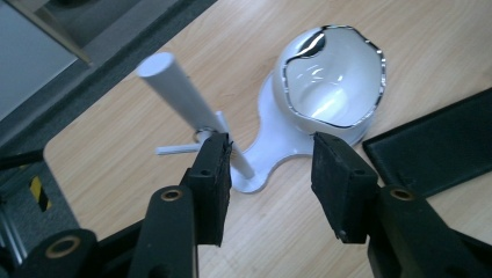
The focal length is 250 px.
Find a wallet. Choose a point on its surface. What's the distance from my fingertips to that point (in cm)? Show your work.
Where the fingertips would meet: pixel (267, 155), depth ≈ 11.4 cm
Wallet: pixel (431, 153), depth ≈ 31.5 cm
Ahead = object depth - fingertip depth = 31.5 - 11.4 = 20.1 cm
Right of the fingertips ≈ 22.3 cm
Down from the fingertips ≈ 1.1 cm
Distance = √(ahead² + right² + down²) = √(20.1² + 22.3² + 1.1²) = 30.0 cm
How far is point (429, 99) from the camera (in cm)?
35.5
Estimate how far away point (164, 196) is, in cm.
7.1
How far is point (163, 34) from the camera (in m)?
1.30
